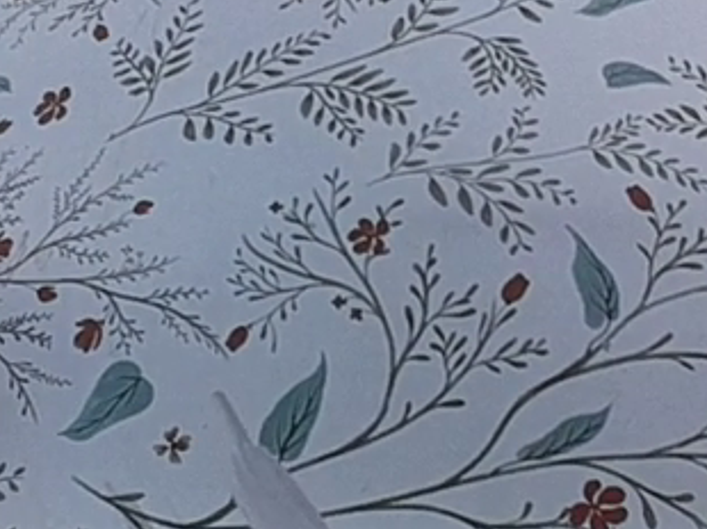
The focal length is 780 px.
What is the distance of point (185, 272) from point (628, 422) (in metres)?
0.14

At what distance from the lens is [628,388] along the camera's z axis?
208 mm

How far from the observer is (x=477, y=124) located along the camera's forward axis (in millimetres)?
250

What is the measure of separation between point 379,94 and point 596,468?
14.1 centimetres

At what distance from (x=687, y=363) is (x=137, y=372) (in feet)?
0.54

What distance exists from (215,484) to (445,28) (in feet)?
0.56

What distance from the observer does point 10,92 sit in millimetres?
295

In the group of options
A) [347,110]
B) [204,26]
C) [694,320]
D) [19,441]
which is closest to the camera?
[694,320]

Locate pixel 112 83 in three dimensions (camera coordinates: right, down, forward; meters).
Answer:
(-0.092, -0.071, 0.285)

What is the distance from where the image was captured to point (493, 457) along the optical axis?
8.15 inches

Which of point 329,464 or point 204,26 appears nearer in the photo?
point 329,464

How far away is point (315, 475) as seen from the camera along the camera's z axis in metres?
0.21

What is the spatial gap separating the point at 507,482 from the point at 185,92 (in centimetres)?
17.6

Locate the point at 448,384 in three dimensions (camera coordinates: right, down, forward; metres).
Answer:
(0.027, 0.034, 0.218)

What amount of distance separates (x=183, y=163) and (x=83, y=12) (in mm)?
100

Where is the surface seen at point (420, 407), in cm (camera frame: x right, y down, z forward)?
(1.9, 4.0, 21.6)

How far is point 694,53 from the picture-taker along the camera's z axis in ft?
0.82

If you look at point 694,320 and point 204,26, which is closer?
point 694,320

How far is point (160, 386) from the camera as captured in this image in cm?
23.2

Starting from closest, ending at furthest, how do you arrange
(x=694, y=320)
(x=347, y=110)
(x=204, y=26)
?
(x=694, y=320) < (x=347, y=110) < (x=204, y=26)

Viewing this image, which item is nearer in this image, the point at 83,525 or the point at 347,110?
the point at 83,525

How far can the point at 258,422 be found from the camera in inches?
8.76

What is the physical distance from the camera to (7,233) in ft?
0.88
